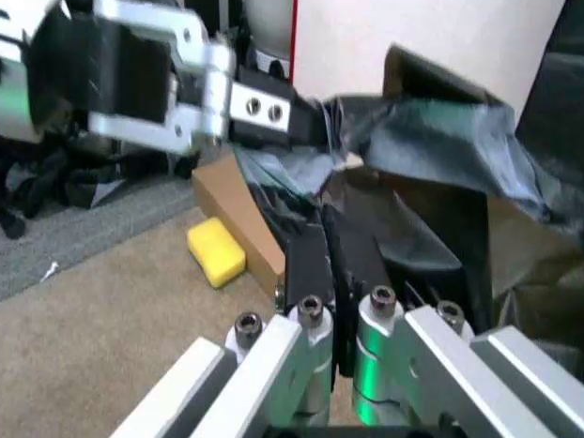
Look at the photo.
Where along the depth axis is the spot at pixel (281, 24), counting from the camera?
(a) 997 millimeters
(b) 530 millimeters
(a) 997 millimeters

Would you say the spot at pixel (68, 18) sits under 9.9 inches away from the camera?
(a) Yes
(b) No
(a) Yes

